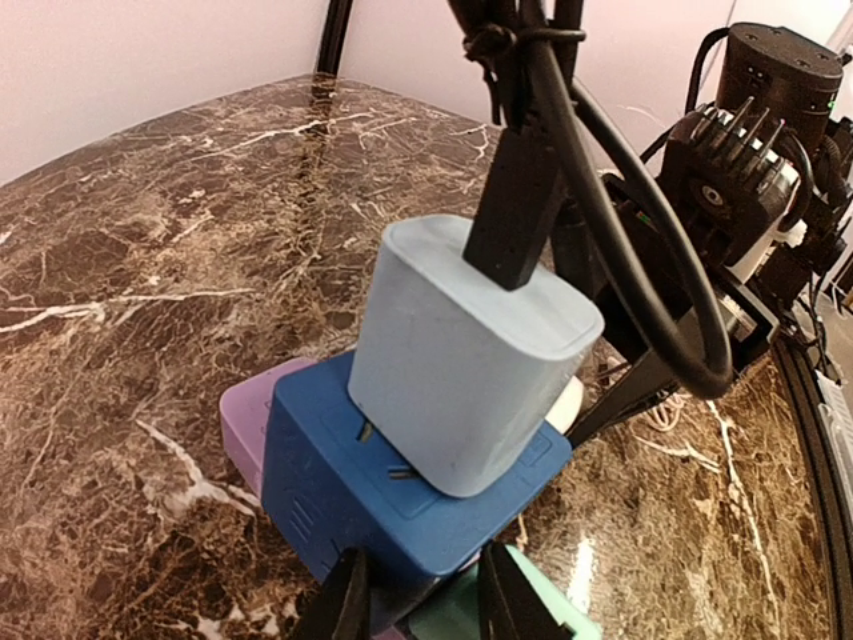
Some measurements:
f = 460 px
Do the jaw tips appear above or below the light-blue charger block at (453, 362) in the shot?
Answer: below
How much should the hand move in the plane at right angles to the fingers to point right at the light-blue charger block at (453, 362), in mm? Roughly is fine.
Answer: right by 4 millimetres / up by 49 millimetres
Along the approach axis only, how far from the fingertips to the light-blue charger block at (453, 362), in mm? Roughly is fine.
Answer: about 6 millimetres
